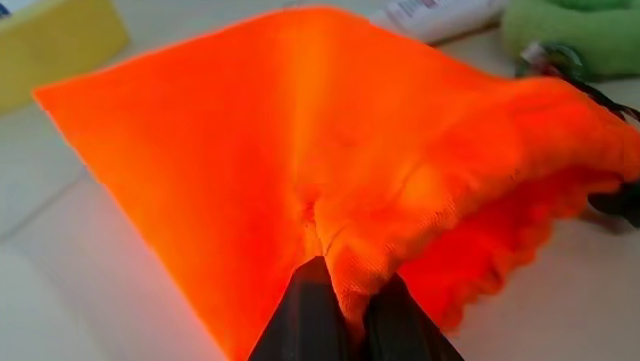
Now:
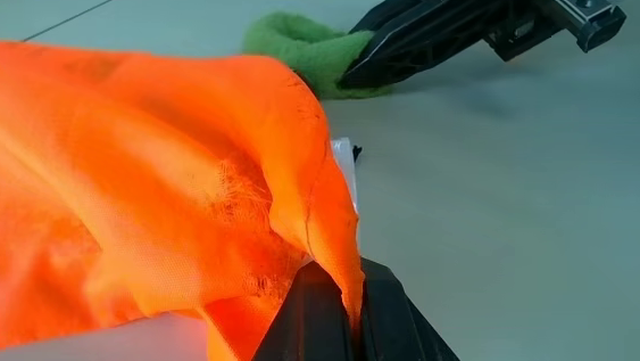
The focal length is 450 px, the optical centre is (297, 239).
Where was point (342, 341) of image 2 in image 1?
on the gripper
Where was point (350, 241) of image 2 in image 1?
moved
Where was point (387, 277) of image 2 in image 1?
on the gripper
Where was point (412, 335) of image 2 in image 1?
on the gripper
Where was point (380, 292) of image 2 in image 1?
on the gripper
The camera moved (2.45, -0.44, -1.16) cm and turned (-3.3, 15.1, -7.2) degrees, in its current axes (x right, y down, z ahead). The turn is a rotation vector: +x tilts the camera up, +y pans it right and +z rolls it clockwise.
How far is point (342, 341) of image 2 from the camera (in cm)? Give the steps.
Match in image 1: it moves with the camera, so can't triangulate
Estimated depth ≈ 6.7 cm
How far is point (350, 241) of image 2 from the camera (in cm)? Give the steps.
Match in image 1: it moved, so can't triangulate
Estimated depth ≈ 7.8 cm
